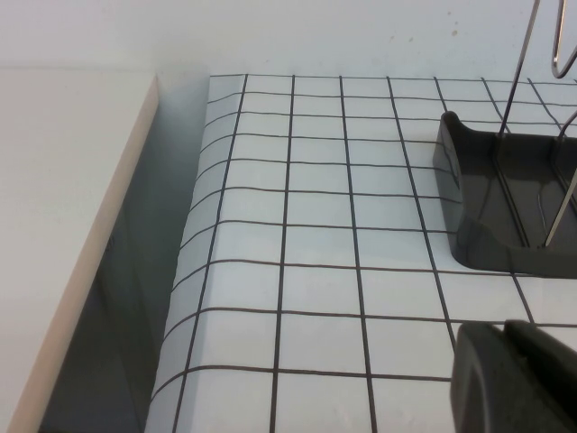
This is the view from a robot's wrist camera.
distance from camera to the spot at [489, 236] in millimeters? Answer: 369
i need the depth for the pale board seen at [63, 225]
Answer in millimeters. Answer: 372
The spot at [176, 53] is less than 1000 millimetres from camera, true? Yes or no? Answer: Yes.
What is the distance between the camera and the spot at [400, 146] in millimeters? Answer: 481
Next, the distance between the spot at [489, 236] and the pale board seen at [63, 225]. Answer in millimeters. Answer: 287
